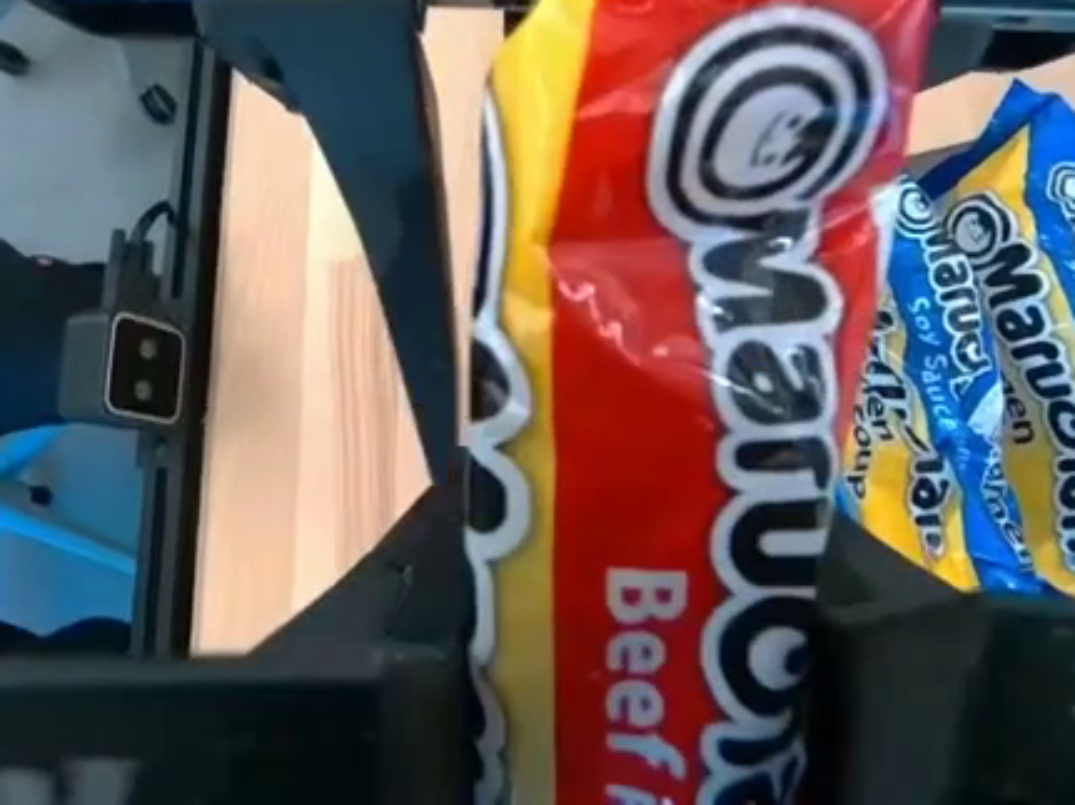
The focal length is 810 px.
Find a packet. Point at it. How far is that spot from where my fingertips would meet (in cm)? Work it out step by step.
Where the fingertips would meet: at (570, 494), depth ≈ 10.9 cm
Packet: at (707, 68), depth ≈ 5.5 cm
Ahead = object depth - fingertip depth = 5.5 - 10.9 = -5.4 cm
Right of the fingertips ≈ 0.4 cm
Down from the fingertips ≈ -3.8 cm
Straight-line distance = √(ahead² + right² + down²) = √((-5.4)² + 0.4² + (-3.8)²) = 6.6 cm
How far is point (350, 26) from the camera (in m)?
0.10
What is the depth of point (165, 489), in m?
0.36
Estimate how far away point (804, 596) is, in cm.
6.2
